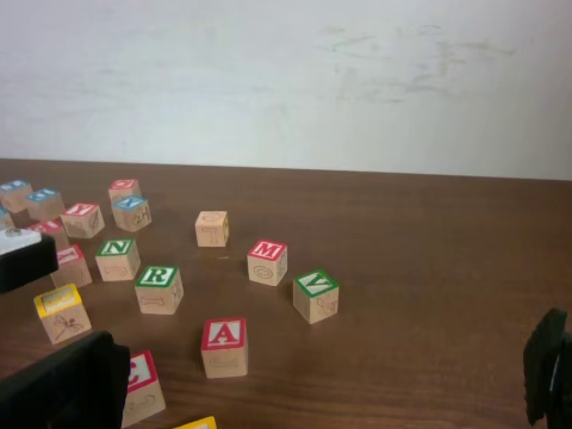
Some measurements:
Which is nearer the right edge of the frame, the block at (60, 305) or the cube at (316, 287)?
1. the block
2. the cube
2
The block at (60, 305) would fall on which page of a book spread, right or left, if the image is printed mirrored?
1. left
2. right
2
